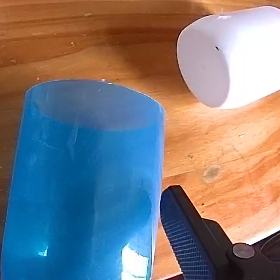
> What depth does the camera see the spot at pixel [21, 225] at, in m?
Roughly 0.104 metres from the viewpoint.
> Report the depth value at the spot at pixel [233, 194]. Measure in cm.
Looks like 20.4 centimetres.
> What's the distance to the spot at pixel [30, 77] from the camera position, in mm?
Maybe 173 millimetres.
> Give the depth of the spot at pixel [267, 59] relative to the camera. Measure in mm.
183 millimetres or so.
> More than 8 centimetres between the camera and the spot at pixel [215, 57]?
yes
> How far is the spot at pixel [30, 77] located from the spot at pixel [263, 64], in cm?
Around 14.8 centimetres, point to point.
